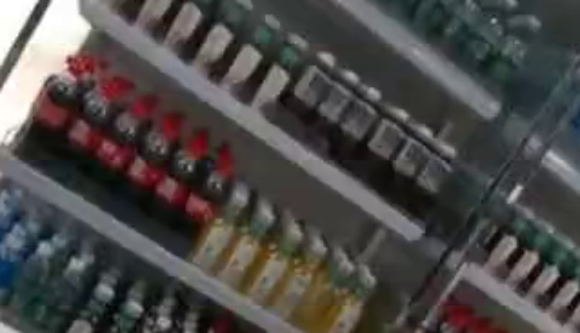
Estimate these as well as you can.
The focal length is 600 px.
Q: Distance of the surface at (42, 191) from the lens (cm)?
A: 128.7
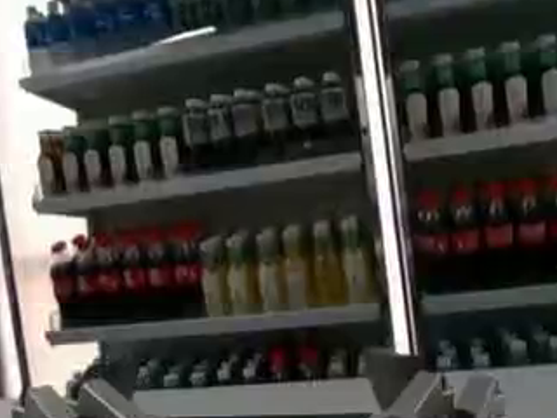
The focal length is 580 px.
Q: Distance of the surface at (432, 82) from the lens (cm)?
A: 139.9
